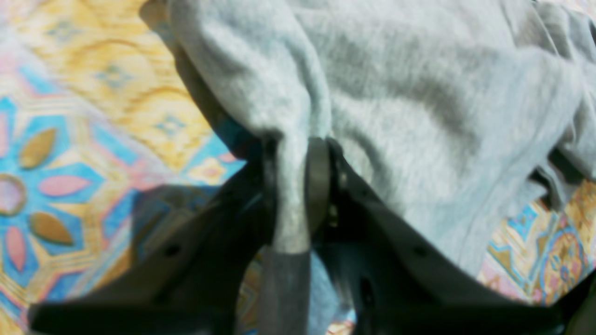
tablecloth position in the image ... 70,139
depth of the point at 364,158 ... 5.2in
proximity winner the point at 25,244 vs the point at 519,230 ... the point at 25,244
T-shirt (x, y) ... 419,93
